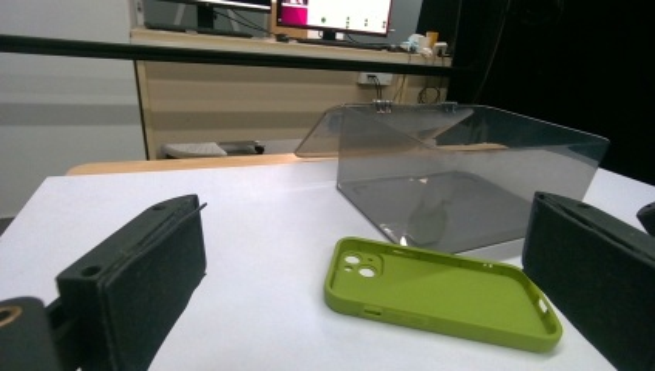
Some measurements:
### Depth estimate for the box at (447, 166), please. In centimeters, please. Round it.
Looks like 25 cm.

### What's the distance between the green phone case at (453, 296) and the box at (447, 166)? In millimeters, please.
It comes to 95 mm.

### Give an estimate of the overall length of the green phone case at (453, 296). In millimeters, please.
Looks like 154 mm.

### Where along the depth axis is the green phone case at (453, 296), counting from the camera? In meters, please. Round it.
About 0.24 m from the camera.

